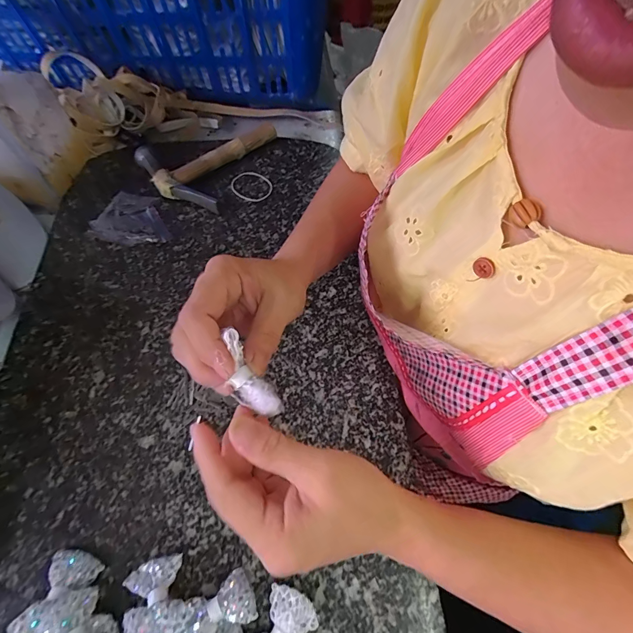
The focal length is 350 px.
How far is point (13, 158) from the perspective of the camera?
40.1 centimetres

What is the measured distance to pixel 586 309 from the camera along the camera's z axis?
151 mm

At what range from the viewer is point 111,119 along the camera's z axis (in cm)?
49.4

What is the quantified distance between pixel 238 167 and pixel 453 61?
341mm

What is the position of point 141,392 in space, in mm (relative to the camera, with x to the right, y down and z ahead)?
(-166, 72, 331)

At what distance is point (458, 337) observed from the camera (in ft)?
0.738

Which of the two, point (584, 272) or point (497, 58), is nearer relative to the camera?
point (584, 272)

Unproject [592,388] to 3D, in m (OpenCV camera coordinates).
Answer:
(0.122, 0.032, 0.154)

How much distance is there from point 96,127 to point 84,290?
9.45 inches

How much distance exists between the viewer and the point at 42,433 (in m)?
0.313

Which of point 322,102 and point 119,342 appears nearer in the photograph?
point 119,342

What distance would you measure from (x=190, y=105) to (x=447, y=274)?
1.669 feet

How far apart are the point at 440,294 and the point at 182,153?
416 mm

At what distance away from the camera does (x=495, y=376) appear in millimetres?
196

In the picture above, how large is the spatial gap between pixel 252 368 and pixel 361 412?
0.161 metres

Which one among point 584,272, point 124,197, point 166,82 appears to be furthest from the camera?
point 166,82

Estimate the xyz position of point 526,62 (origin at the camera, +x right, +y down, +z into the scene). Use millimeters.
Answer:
(102, -123, 169)

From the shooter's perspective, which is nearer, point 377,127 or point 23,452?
point 377,127

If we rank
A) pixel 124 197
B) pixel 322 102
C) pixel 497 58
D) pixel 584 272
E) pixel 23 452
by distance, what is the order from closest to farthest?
pixel 584 272 < pixel 497 58 < pixel 23 452 < pixel 124 197 < pixel 322 102

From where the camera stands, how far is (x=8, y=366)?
0.342m

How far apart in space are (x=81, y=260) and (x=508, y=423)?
17.69 inches

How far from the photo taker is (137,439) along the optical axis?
1.022ft

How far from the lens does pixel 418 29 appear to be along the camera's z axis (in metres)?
0.213
